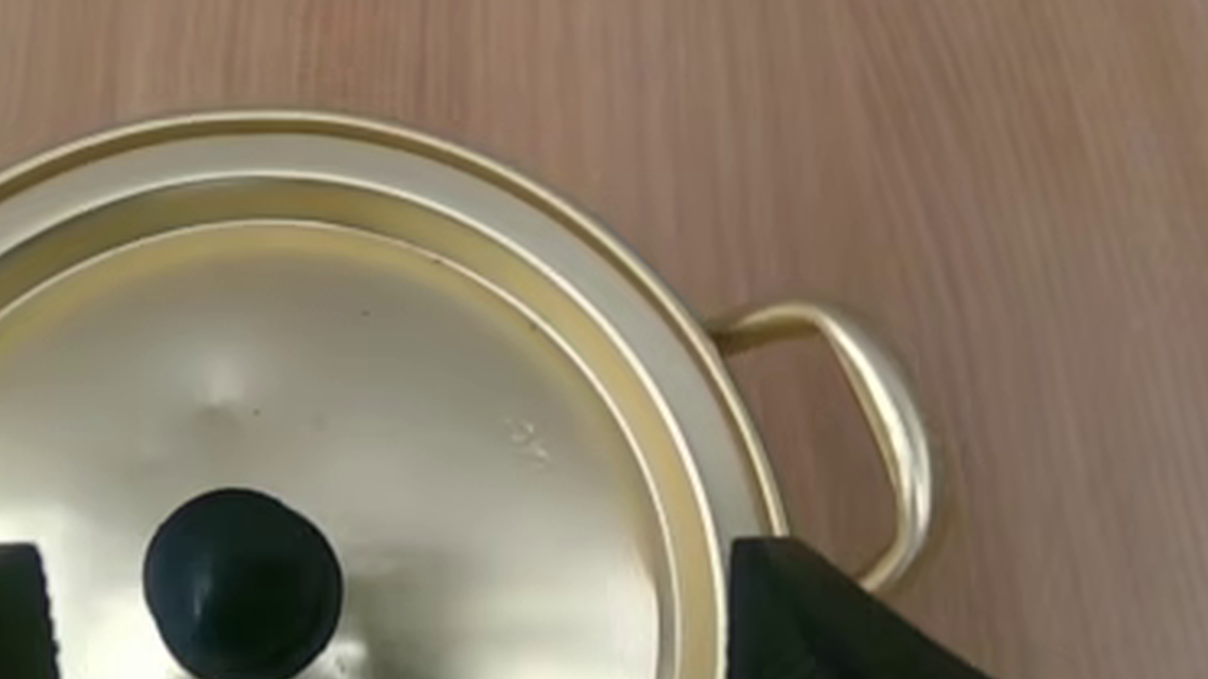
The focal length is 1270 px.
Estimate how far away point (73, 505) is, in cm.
19.8
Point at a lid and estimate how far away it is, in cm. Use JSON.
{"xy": [378, 472], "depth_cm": 20.3}
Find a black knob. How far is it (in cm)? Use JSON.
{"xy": [238, 576], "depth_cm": 17.0}
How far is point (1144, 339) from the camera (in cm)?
30.2
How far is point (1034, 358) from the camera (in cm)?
29.7
